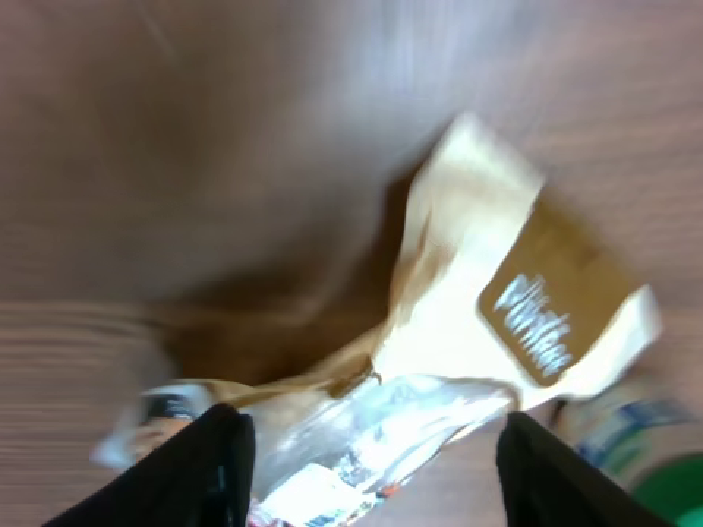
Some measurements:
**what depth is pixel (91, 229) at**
Pixel (91, 229) lies at roughly 202 mm from the camera.

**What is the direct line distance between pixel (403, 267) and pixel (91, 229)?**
In the real scene, pixel (403, 267) and pixel (91, 229) are separated by 131 mm, point to point.

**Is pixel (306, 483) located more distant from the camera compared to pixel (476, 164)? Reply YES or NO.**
YES

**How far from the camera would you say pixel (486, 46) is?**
The camera sees pixel (486, 46) at a depth of 183 mm.

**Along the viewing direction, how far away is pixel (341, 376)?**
The depth of pixel (341, 376) is 179 mm.

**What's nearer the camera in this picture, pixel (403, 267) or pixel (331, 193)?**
Between pixel (331, 193) and pixel (403, 267), the nearer to the camera turns out to be pixel (403, 267).

